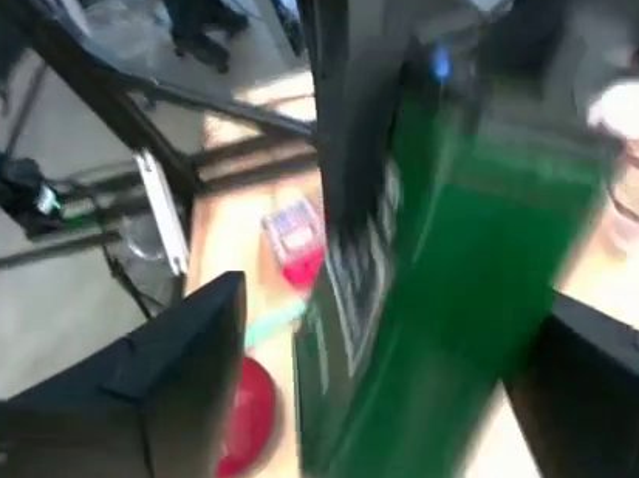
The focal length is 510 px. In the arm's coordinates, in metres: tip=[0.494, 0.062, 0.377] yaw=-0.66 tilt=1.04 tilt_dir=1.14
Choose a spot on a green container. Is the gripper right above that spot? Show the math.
Green container: pixel (430, 302)
Going straight down, the gripper lands at: (375, 298)
Error right in the image ≈ 0.016 m
Error up in the image ≈ -0.014 m
Image right, in the arm's axes = (cos(yaw), sin(yaw)) = (cos(-0.66), sin(-0.66)) = (0.790, -0.613)
Image up, in the arm's axes = (-sin(yaw), cos(yaw)) = (0.613, 0.790)
Move = error right × image right + error up × image up = 0.016 × (0.790, -0.613) + (-0.014) × (0.613, 0.790) = (0.004, -0.021) m
Target = tip + move = (0.494, 0.062) + (0.004, -0.021) = (0.498, 0.041) m
Distance to move = √(0.004² + (-0.021)²) = 0.021 m
Lined up (within 0.02 m)? 0.021 ≥ 0.02, so no
